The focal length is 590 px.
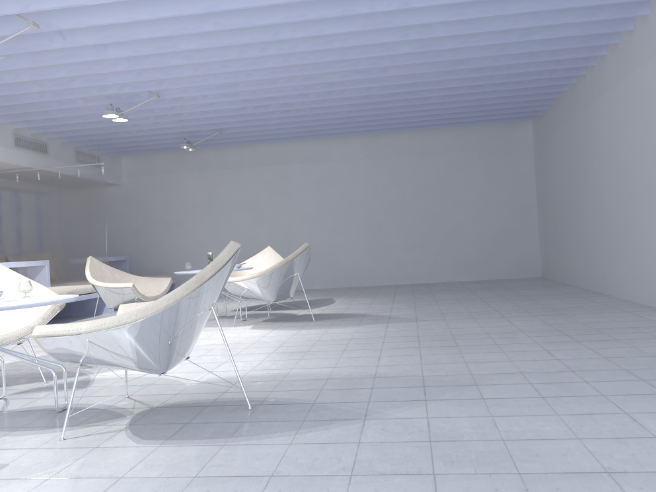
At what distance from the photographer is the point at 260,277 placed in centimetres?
534

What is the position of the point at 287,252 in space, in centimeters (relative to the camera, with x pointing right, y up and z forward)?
(-68, -11, 997)

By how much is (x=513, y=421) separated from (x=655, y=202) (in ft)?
11.7

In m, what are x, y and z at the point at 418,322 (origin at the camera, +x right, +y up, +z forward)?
(0.78, -0.66, 5.06)

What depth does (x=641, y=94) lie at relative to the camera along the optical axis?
5.09 meters

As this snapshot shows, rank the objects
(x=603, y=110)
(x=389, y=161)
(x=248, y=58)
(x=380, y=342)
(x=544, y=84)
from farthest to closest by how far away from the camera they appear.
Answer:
1. (x=389, y=161)
2. (x=544, y=84)
3. (x=603, y=110)
4. (x=248, y=58)
5. (x=380, y=342)

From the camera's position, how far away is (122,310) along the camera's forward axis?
304 centimetres

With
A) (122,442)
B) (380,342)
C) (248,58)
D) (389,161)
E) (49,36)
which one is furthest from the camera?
(389,161)

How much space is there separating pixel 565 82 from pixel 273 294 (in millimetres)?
4326

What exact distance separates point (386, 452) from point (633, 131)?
4.57 metres

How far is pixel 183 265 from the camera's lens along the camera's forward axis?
10215 millimetres

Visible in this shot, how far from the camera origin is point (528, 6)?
15.1 feet

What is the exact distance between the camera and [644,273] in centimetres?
527

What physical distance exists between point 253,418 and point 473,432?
92 cm

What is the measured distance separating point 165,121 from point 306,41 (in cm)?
308

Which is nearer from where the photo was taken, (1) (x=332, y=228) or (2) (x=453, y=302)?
(2) (x=453, y=302)

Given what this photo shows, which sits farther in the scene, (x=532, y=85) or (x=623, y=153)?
(x=532, y=85)

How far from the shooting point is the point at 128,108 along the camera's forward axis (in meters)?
6.90

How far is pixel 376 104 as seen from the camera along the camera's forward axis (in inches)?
297

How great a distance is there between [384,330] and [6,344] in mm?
2667

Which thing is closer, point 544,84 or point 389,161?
point 544,84

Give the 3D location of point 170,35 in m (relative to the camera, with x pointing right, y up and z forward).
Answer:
(-1.26, 1.67, 4.66)

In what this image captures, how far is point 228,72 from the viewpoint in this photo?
6.01 m
